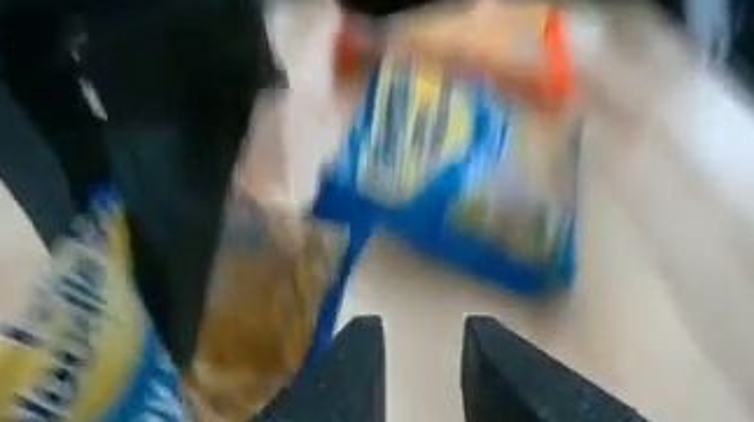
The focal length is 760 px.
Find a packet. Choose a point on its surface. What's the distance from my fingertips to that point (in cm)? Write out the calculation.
Where the fingertips would meet: pixel (426, 349), depth ≈ 11.0 cm
Packet: pixel (451, 173), depth ≈ 32.9 cm
Forward = object depth − fingertip depth = 32.9 − 11.0 = 21.9 cm
Right of the fingertips ≈ 3.1 cm
Down from the fingertips ≈ -3.8 cm
Total distance = √(forward² + right² + down²) = √(21.9² + 3.1² + (-3.8)²) = 22.4 cm
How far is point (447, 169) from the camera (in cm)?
33.2
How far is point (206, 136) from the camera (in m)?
0.165
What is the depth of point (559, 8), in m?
0.592
